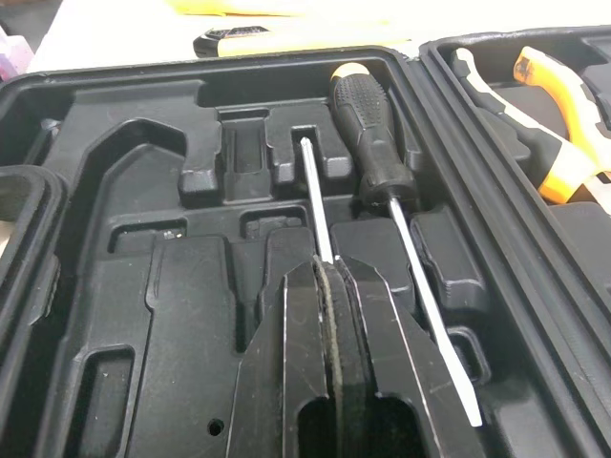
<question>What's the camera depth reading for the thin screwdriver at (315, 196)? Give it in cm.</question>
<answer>~13.8 cm</answer>
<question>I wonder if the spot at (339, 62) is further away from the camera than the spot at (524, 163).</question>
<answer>yep</answer>
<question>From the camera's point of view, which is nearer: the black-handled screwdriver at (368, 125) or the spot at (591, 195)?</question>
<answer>the spot at (591, 195)</answer>
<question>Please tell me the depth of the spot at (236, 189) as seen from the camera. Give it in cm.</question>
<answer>~14.8 cm</answer>
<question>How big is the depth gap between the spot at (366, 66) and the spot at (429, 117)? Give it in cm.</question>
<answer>~3.9 cm</answer>
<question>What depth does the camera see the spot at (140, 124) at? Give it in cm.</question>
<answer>~16.2 cm</answer>
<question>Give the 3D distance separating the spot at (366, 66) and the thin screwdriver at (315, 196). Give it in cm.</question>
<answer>~8.8 cm</answer>
